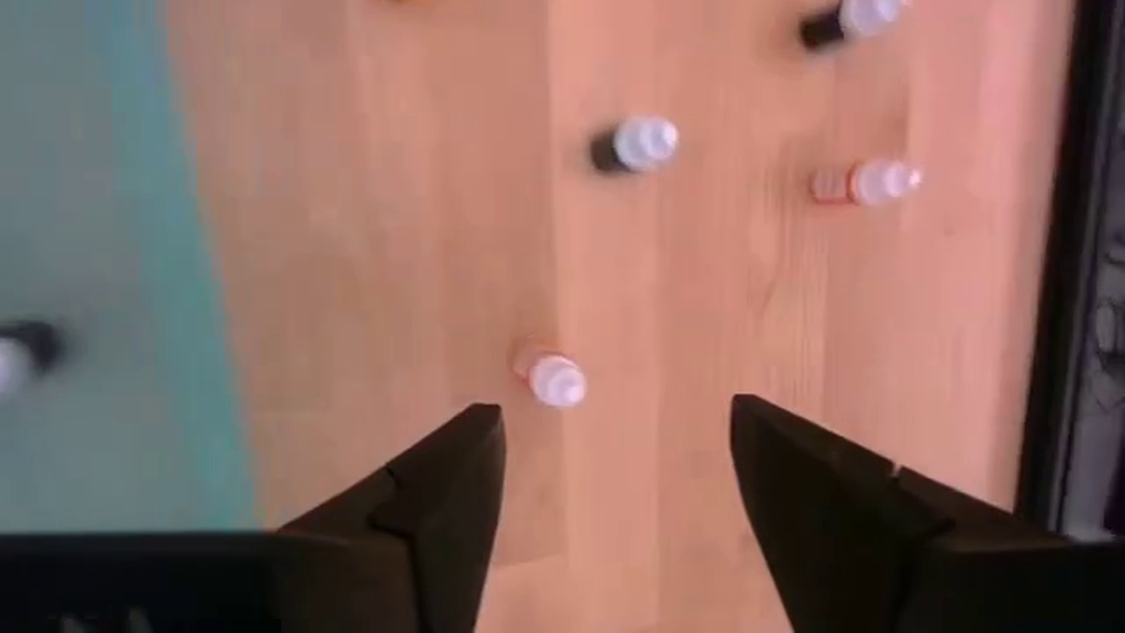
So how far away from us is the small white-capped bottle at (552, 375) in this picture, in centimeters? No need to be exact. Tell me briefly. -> In this image, the depth of the small white-capped bottle at (552, 375) is roughly 21 cm.
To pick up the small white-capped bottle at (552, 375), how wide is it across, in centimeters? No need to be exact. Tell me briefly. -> Edge to edge, the small white-capped bottle at (552, 375) spans 2 cm.
